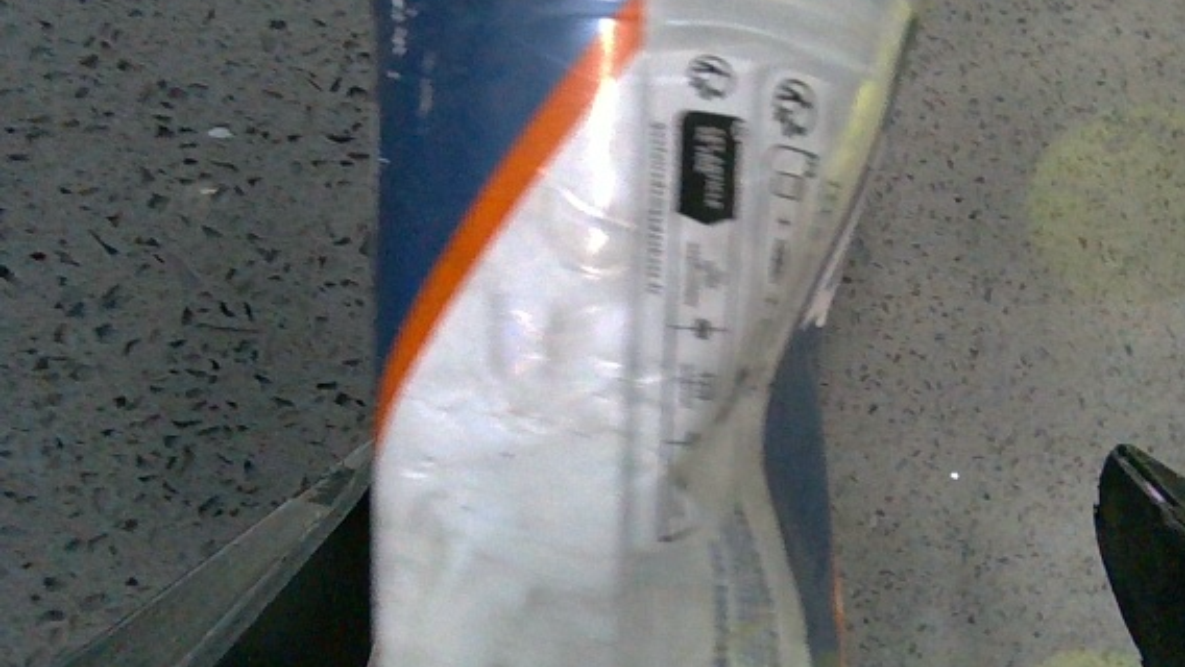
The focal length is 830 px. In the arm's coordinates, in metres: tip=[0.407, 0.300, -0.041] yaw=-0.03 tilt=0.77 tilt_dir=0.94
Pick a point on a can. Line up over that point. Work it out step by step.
Can: pixel (608, 311)
Where the gripper would land: (559, 424)
Gap right in the image ≈ -0.027 m (measured parallel to the ground, though from here the point appears right of the landing spot)
Gap up in the image ≈ 0.017 m
Image right, in the arm's axes = (cos(yaw), sin(yaw)) = (cos(-0.03), sin(-0.03)) = (1.000, -0.030)
Image up, in the arm's axes = (-sin(yaw), cos(yaw)) = (0.030, 1.000)
Move = gap right * image right + gap up * image up = -0.027 * (1.000, -0.030) + 0.017 * (0.030, 1.000) = (-0.026, 0.018) m
Goal = tip + move = (0.407, 0.300) + (-0.026, 0.018) = (0.381, 0.318) m
Length of the move = sqrt((-0.026)^2 + 0.018^2) = 0.032 m
Lined up already (within 0.02 m)? 0.032 >= 0.02, so no
